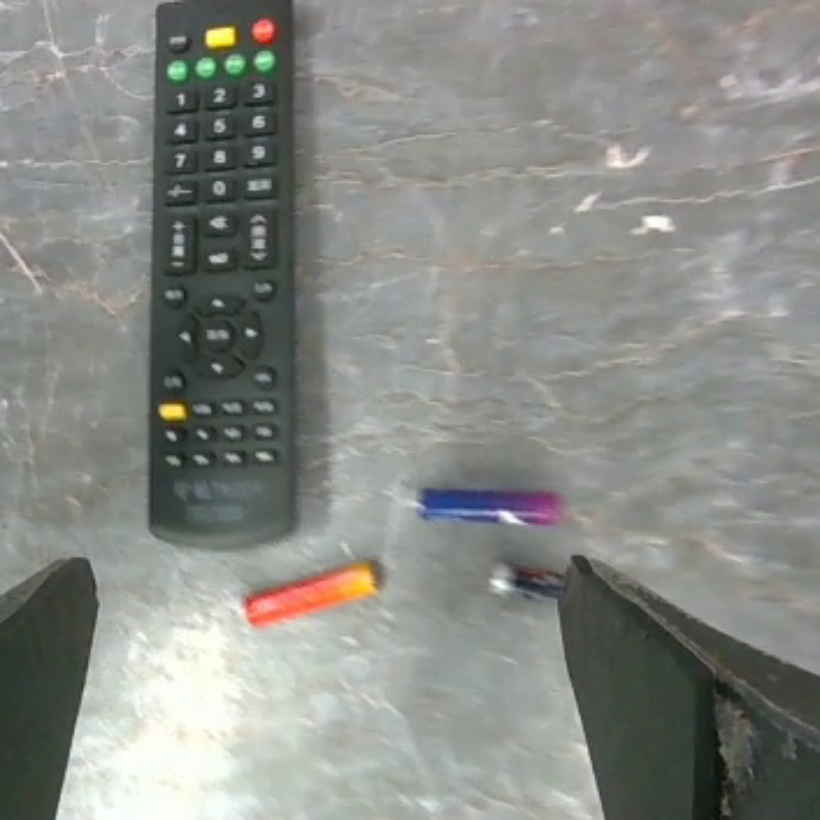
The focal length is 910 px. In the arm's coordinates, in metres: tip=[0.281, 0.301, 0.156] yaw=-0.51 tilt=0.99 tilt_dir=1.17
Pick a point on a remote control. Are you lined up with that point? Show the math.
Remote control: at (226, 49)
Spot straight below the gripper: (401, 570)
Error right in the picture ~ -0.052 m
Error up in the picture ~ 0.170 m
Picture right, in the arm's axes = (cos(yaw), sin(yaw)) = (cos(-0.51), sin(-0.51)) = (0.873, -0.488)
Picture up, in the arm's axes = (-sin(yaw), cos(yaw)) = (0.488, 0.873)
Move = error right * picture right + error up * picture up = -0.052 * (0.873, -0.488) + 0.170 * (0.488, 0.873) = (0.038, 0.174) m
Goal = tip + move = (0.281, 0.301) + (0.038, 0.174) = (0.319, 0.475) m
Length of the move = sqrt(0.038**2 + 0.174**2) = 0.178 m
Lined up (within 0.02 m)? 0.178 >= 0.02, so no
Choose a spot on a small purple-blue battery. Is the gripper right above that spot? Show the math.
Small purple-blue battery: at (463, 505)
Spot straight below the gripper: (401, 570)
Error right in the picture ~ 0.021 m
Error up in the picture ~ 0.021 m
Picture right, in the arm's axes = (cos(yaw), sin(yaw)) = (cos(-0.51), sin(-0.51)) = (0.873, -0.488)
Picture up, in the arm's axes = (-sin(yaw), cos(yaw)) = (0.488, 0.873)
Move = error right * picture right + error up * picture up = 0.021 * (0.873, -0.488) + 0.021 * (0.488, 0.873) = (0.029, 0.008) m
Goal = tip + move = (0.281, 0.301) + (0.029, 0.008) = (0.310, 0.309) m
Length of the move = sqrt(0.029**2 + 0.008**2) = 0.030 m
Lined up (within 0.02 m)? 0.030 >= 0.02, so no
